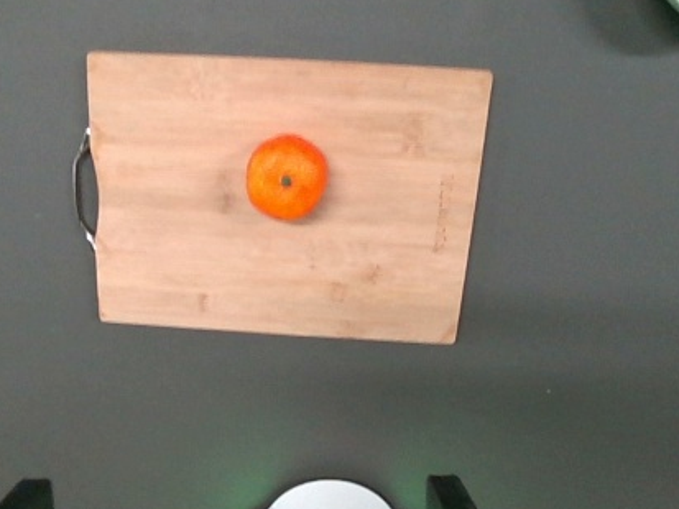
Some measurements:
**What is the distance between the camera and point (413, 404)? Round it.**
about 62 centimetres

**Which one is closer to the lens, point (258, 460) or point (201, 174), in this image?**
point (201, 174)

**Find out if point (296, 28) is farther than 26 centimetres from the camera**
yes

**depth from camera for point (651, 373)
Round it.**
about 62 centimetres

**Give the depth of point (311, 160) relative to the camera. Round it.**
about 49 centimetres

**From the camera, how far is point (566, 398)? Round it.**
about 62 centimetres

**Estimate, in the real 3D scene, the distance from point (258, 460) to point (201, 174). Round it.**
about 29 centimetres

